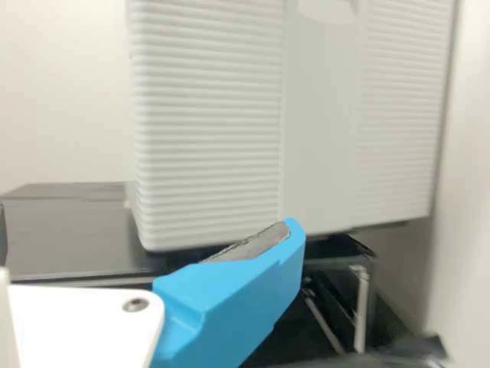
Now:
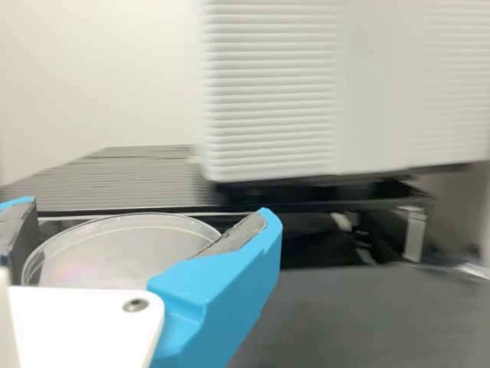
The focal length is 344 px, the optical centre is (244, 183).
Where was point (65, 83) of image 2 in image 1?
out of view
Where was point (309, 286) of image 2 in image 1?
out of view
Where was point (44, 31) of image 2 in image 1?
out of view
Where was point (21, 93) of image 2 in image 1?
out of view
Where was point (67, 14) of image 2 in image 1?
out of view
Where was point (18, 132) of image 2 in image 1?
out of view
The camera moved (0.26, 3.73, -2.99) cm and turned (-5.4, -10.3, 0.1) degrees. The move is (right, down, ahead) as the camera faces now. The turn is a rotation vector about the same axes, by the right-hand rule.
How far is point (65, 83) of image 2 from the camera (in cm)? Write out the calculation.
Match in image 1: out of view, so can't triangulate
Estimated depth ≈ 97.7 cm
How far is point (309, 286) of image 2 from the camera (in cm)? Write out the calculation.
Match in image 1: out of view, so can't triangulate
Estimated depth ≈ 22.3 cm
